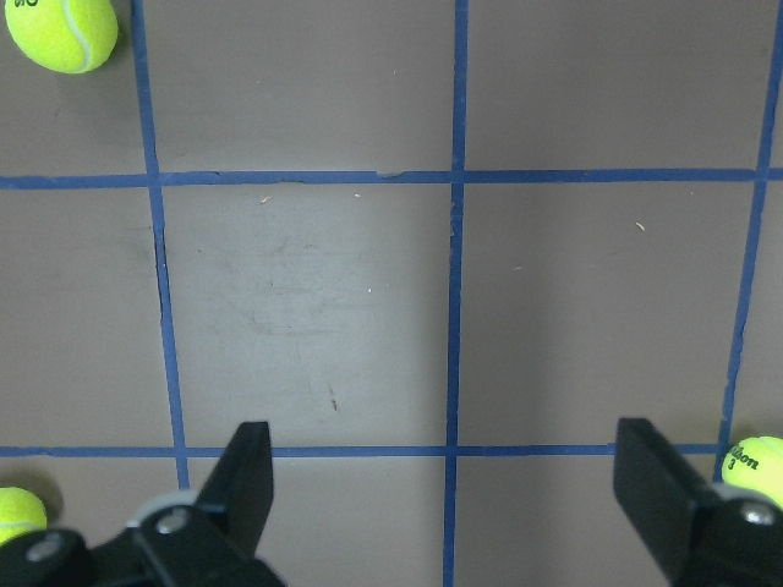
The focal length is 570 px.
### How far must the end effector travel sideways and vertically to aim directly at the yellow-green ball at pixel x=66, y=36? A rough figure will do.
left: 238 mm and up: 159 mm

### What's the depth to the yellow-green ball at pixel x=66, y=36? A rough figure will do.
~375 mm

